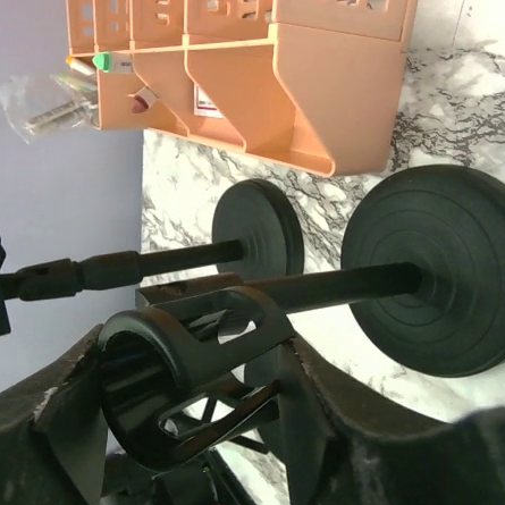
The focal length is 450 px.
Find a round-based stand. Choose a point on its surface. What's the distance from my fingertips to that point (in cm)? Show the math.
Where the fingertips would meet: pixel (202, 334), depth ≈ 14.9 cm
Round-based stand: pixel (447, 220), depth ≈ 21.2 cm
Ahead = object depth − fingertip depth = 21.2 − 14.9 = 6.3 cm
Right of the fingertips ≈ 11.5 cm
Down from the fingertips ≈ -4.6 cm
Distance = √(ahead² + right² + down²) = √(6.3² + 11.5² + (-4.6)²) = 13.9 cm
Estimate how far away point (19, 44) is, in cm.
47.5
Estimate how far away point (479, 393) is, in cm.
23.2
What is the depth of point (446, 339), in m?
0.225
